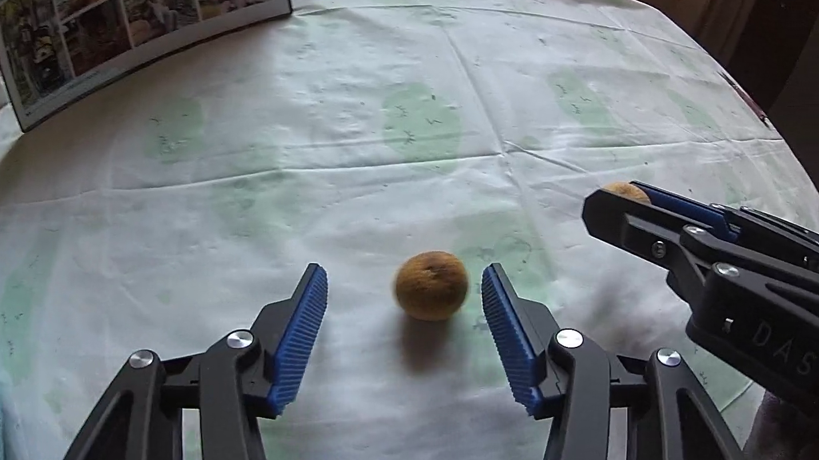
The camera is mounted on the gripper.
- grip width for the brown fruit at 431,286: 2.7 cm
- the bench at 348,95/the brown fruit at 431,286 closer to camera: The brown fruit
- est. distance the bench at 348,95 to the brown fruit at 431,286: 13.5 cm
